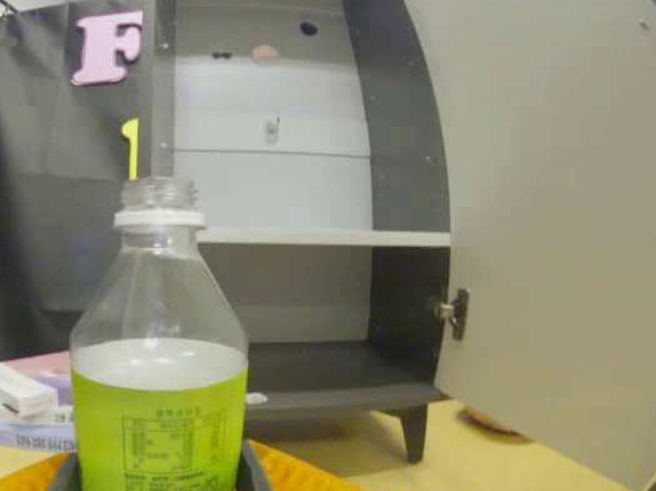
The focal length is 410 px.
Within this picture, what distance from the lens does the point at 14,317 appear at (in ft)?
2.655

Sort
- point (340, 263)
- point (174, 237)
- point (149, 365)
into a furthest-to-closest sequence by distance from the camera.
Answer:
point (340, 263) > point (174, 237) > point (149, 365)

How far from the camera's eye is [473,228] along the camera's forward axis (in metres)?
0.447

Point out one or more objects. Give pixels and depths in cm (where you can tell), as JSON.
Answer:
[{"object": "clear bottle", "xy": [158, 388]}, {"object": "grey cabinet", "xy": [281, 163], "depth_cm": 72.7}]

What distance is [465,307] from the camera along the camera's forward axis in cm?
44.5

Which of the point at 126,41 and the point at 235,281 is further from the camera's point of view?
the point at 126,41

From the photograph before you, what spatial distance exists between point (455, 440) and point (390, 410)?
191mm

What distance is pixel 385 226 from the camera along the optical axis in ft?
2.370

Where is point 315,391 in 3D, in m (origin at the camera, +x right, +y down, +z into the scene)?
(-0.002, 0.204, 0.480)

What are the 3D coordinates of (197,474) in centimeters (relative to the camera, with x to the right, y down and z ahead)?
(-3.1, 7.9, 10.0)

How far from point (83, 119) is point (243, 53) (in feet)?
2.027

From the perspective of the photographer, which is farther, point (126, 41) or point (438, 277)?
point (126, 41)

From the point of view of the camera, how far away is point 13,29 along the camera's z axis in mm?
942

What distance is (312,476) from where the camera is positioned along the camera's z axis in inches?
4.30

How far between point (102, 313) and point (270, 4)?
0.887 m

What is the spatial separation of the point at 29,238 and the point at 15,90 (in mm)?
605

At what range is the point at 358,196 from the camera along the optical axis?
0.777 meters

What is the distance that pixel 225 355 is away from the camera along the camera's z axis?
0.113 meters
